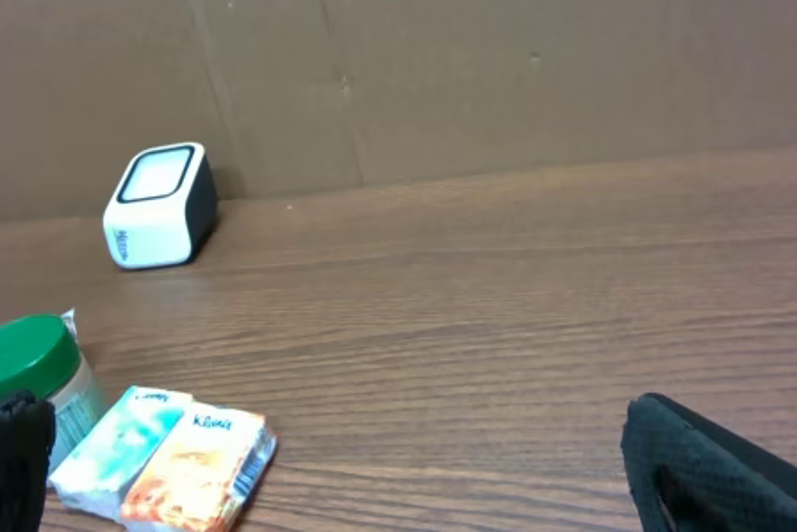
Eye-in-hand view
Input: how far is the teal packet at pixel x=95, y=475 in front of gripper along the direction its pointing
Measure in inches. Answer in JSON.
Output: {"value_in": 5.8}
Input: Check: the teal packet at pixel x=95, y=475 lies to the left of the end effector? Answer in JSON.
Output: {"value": true}
